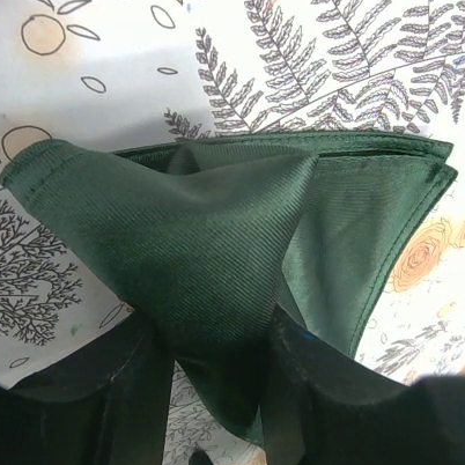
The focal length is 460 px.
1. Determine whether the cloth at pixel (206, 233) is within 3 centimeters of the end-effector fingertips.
no
